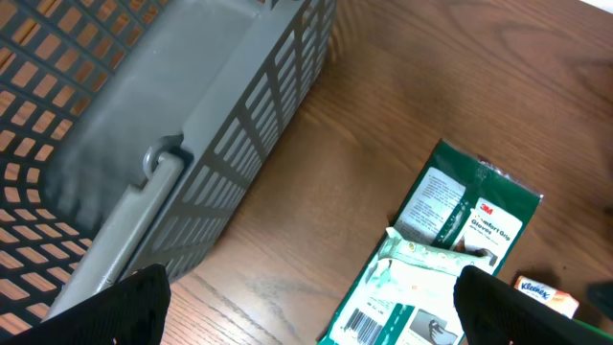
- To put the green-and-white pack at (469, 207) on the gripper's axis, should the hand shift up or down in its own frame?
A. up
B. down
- B. down
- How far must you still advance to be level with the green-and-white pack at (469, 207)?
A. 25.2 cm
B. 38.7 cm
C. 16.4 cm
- A. 25.2 cm
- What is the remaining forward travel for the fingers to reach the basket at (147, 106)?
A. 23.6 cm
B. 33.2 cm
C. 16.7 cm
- B. 33.2 cm
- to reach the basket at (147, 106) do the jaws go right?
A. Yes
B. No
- B. No
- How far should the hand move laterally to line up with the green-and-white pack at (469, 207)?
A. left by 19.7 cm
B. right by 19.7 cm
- B. right by 19.7 cm
